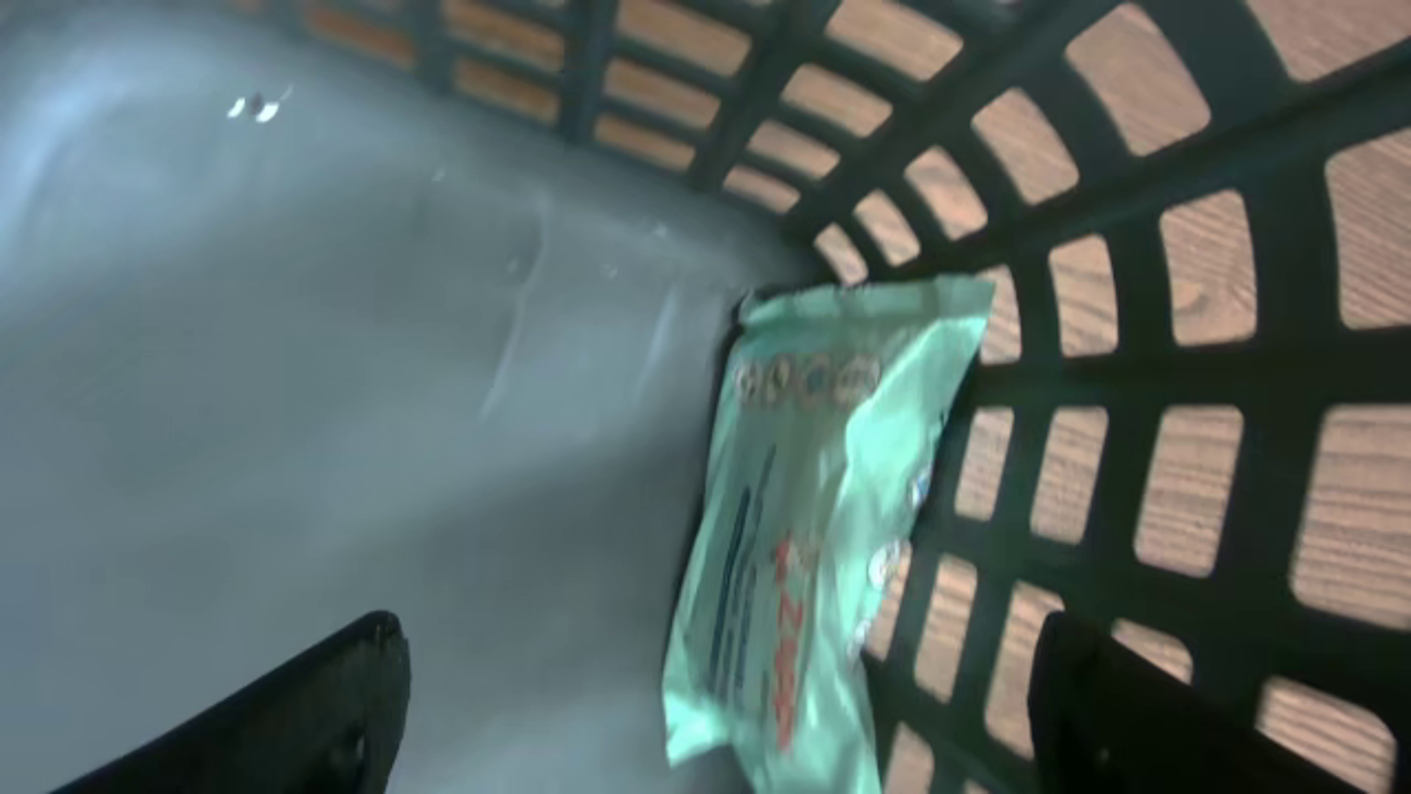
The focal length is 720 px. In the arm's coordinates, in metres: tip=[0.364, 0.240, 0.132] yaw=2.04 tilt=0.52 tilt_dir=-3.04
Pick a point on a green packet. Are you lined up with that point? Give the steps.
Green packet: pixel (849, 356)
Where the gripper would land: (626, 526)
Error right in the picture ≈ 0.042 m
Error up in the picture ≈ 0.046 m
Picture right, in the arm's axes = (cos(yaw), sin(yaw)) = (cos(2.04), sin(2.04)) = (-0.452, 0.892)
Picture up, in the arm's axes = (-sin(yaw), cos(yaw)) = (-0.892, -0.452)
Move = error right × picture right + error up × picture up = 0.042 × (-0.452, 0.892) + 0.046 × (-0.892, -0.452) = (-0.060, 0.017) m
Goal = tip + move = (0.364, 0.240) + (-0.060, 0.017) = (0.304, 0.257) m
Length of the move = √((-0.060)² + 0.017²) = 0.062 m
Lined up (within 0.02 m)? 0.062 ≥ 0.02, so no
